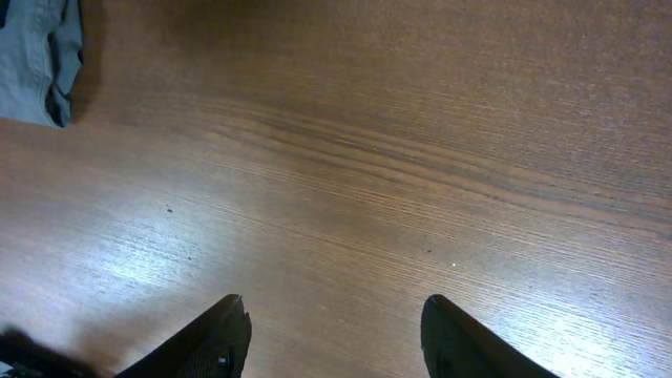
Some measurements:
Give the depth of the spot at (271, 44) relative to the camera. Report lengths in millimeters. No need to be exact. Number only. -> 302
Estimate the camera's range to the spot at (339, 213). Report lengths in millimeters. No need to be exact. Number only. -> 303
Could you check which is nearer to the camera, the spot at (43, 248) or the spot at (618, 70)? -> spot at (618, 70)
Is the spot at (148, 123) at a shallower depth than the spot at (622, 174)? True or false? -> false
